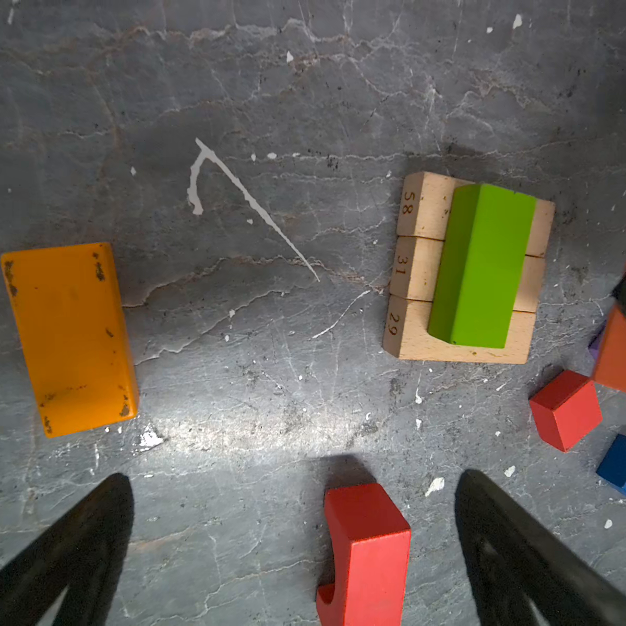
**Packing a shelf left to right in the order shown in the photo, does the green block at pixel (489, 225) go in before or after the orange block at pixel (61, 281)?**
after

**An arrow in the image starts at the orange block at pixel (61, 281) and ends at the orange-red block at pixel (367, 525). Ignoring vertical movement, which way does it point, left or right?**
right

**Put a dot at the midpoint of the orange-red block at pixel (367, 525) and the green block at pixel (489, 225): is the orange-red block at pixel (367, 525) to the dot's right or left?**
left

